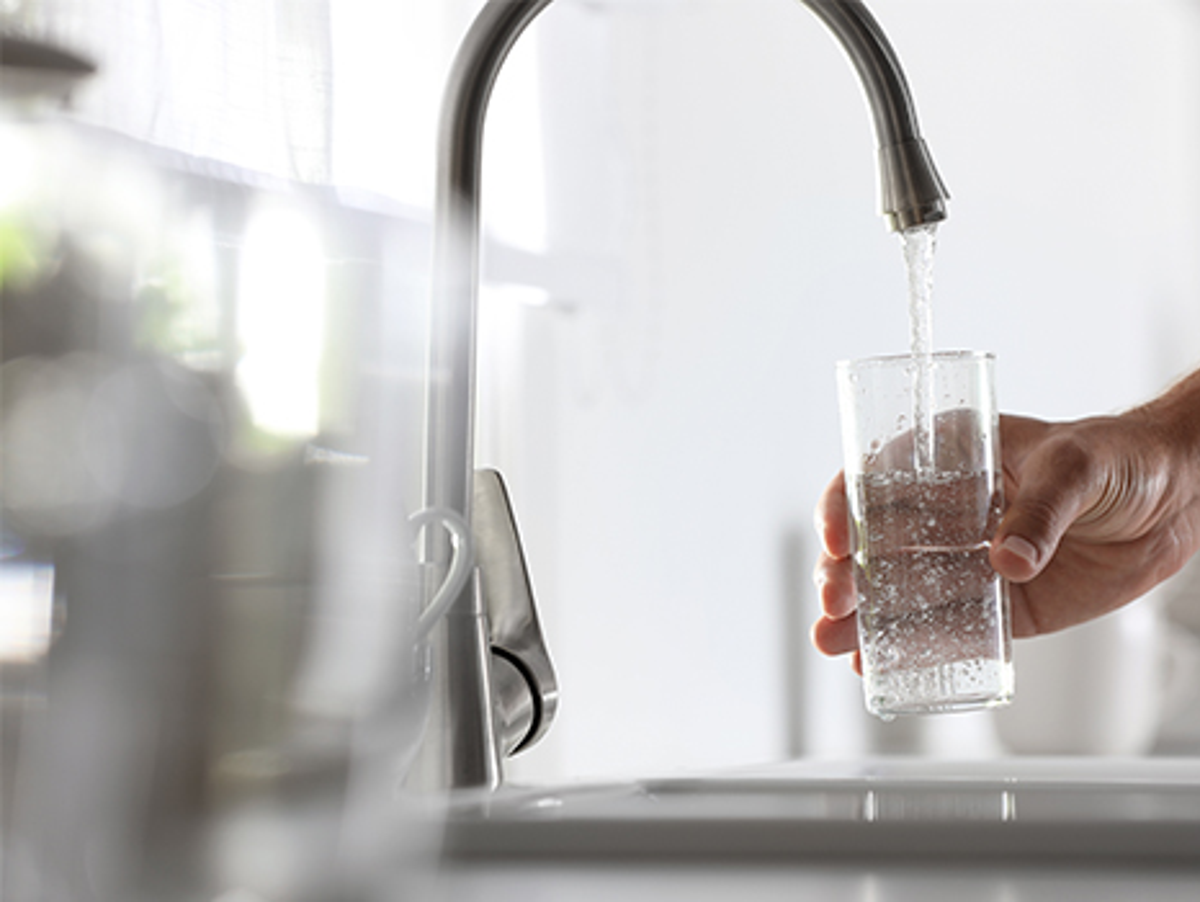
To fit around the clear glass tumbler at (925,532), the fingers should spread 58 mm.
The length of the faucet lever handle at (511,604) is about 106 mm.
The estimated distance from the faucet lever handle at (511,604) to the clear glass tumbler at (925,532) is 165 mm.
Taking its longest dimension, the clear glass tumbler at (925,532) measures about 141 mm.
